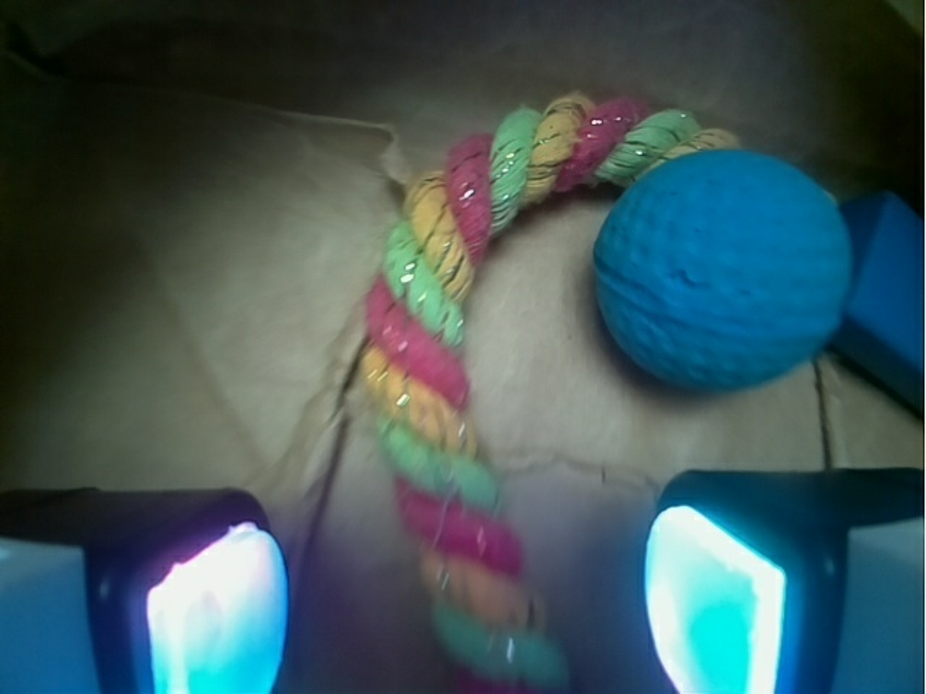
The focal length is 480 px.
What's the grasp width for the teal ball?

4 centimetres

